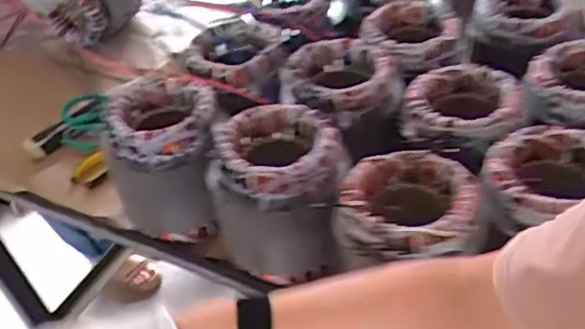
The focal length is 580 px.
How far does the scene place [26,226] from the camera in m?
1.78

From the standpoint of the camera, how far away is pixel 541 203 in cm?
56.6

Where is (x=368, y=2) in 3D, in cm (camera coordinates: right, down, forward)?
(13.8, -29.3, 103.9)

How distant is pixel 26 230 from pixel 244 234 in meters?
1.38

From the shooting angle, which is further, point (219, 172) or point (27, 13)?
point (27, 13)

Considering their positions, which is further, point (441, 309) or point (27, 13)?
point (27, 13)

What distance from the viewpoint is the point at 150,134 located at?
65.9cm

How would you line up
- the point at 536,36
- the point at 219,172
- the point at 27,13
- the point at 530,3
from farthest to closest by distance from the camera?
1. the point at 27,13
2. the point at 530,3
3. the point at 536,36
4. the point at 219,172

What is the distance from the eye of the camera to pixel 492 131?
0.69 metres

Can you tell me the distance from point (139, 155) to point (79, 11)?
0.61m

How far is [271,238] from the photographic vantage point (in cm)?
64.3

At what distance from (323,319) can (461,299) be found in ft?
0.28

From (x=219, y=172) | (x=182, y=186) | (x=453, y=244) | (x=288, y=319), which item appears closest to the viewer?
(x=288, y=319)

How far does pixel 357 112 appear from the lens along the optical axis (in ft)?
2.44

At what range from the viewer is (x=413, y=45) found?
865 mm

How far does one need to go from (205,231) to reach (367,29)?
412 mm

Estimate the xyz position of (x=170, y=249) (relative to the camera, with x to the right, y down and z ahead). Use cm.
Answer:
(-16.4, 11.5, 77.3)

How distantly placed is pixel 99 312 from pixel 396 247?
1.51 metres

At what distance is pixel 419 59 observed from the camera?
32.93 inches

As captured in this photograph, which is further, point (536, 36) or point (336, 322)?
point (536, 36)

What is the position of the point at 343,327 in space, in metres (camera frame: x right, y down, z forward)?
(0.032, 0.102, 0.359)

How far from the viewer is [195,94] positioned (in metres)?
0.73

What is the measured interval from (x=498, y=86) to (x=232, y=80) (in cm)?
34.7
